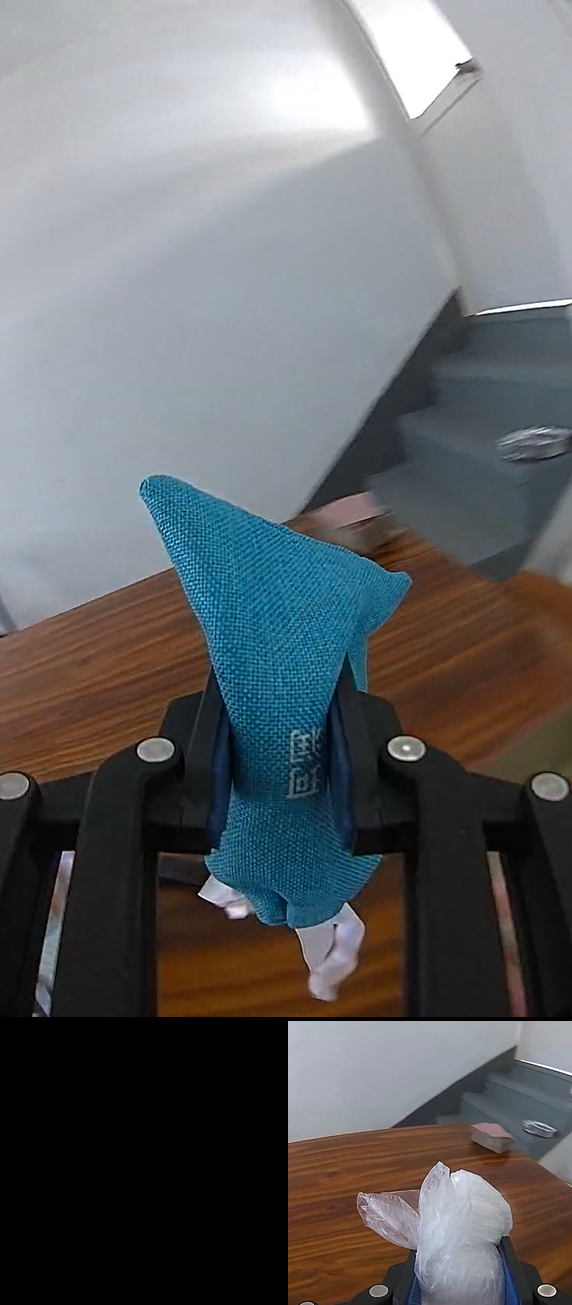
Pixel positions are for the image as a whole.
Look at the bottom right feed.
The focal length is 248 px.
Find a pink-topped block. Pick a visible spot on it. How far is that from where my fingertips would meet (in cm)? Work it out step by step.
Where the fingertips would meet: pixel (458, 1245), depth ≈ 13.1 cm
Pink-topped block: pixel (492, 1137), depth ≈ 61.8 cm
Forward = object depth - fingertip depth = 61.8 - 13.1 = 48.7 cm
Right of the fingertips ≈ 8.5 cm
Down from the fingertips ≈ -14.5 cm
Distance = sqrt(forward^2 + right^2 + down^2) = sqrt(48.7^2 + 8.5^2 + (-14.5)^2) = 51.5 cm
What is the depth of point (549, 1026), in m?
1.556
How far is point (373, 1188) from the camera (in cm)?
43.5
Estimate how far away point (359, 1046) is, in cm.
140.9
